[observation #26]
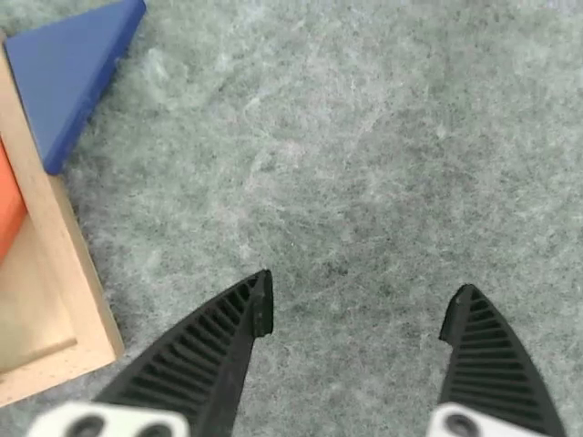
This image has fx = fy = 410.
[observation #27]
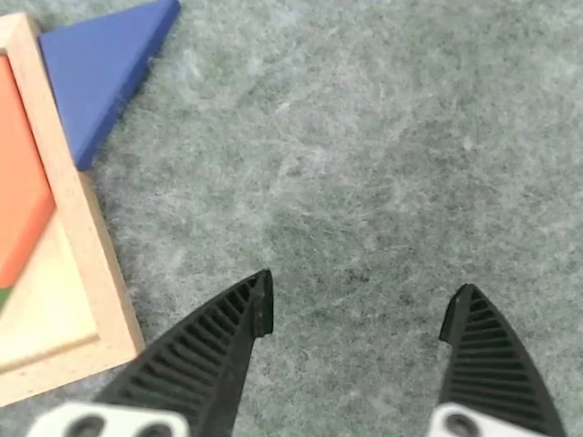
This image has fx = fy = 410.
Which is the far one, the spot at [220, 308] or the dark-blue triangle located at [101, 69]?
The dark-blue triangle located at [101, 69].

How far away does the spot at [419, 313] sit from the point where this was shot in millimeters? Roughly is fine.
Approximately 154 millimeters.

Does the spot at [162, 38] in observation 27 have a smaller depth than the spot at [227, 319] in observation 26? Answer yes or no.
No.

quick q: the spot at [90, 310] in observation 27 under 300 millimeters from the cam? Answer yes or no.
Yes.

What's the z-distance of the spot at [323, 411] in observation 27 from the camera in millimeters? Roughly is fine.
Approximately 150 millimeters.

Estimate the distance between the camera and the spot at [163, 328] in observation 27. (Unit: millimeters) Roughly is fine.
Approximately 148 millimeters.

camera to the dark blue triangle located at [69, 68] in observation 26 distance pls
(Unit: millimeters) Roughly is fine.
Approximately 142 millimeters.

